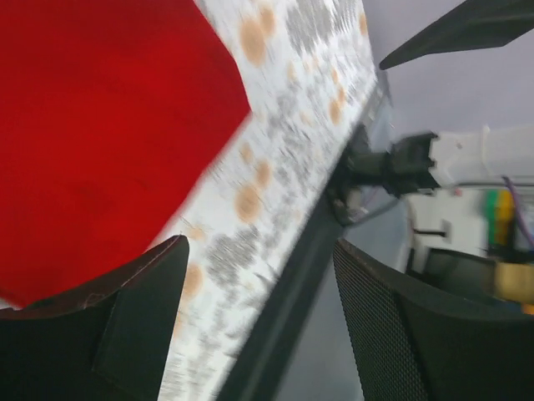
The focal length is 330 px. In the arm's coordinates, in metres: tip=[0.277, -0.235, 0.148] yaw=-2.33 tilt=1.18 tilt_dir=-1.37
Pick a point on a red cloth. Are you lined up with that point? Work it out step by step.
Red cloth: at (123, 98)
Going straight down, the gripper lands at: (120, 228)
Error right in the picture ≈ -0.006 m
Error up in the picture ≈ 0.083 m
Picture right, in the arm's axes = (cos(yaw), sin(yaw)) = (cos(-2.33), sin(-2.33)) = (-0.688, -0.725)
Picture up, in the arm's axes = (-sin(yaw), cos(yaw)) = (0.725, -0.688)
Move = error right · picture right + error up · picture up = -0.006 · (-0.688, -0.725) + 0.083 · (0.725, -0.688) = (0.064, -0.053) m
Target = tip + move = (0.277, -0.235) + (0.064, -0.053) = (0.341, -0.288) m
Distance to move = √(0.064² + (-0.053)²) = 0.083 m
Lined up (within 0.02 m)? 0.083 ≥ 0.02, so no
